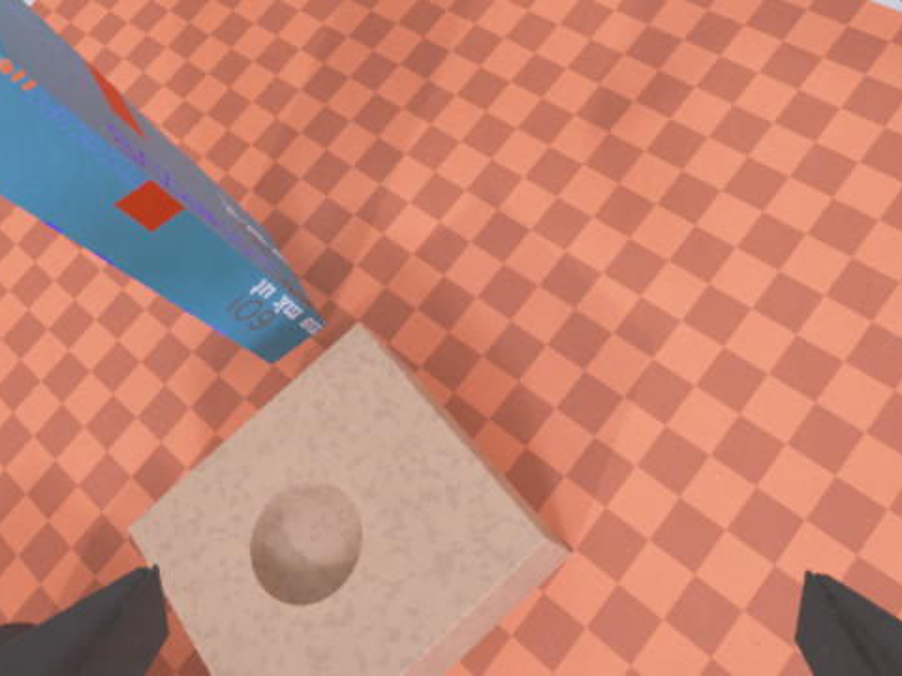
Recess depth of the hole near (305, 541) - 0.3in
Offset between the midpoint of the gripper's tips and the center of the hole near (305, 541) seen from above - 2.5in
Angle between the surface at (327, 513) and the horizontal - 0°
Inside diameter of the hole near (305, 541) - 1.3in
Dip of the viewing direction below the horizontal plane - 64°
